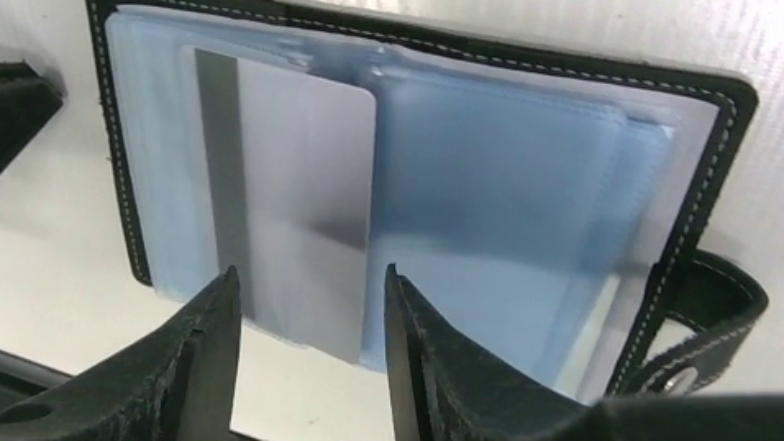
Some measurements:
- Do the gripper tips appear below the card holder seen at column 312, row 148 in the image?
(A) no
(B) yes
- B
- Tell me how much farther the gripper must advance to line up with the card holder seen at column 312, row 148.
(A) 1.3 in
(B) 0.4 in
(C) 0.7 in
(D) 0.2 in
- A
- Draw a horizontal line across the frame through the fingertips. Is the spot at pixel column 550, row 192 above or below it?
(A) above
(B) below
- A
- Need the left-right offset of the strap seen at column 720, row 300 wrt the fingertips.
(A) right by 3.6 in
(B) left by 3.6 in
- A
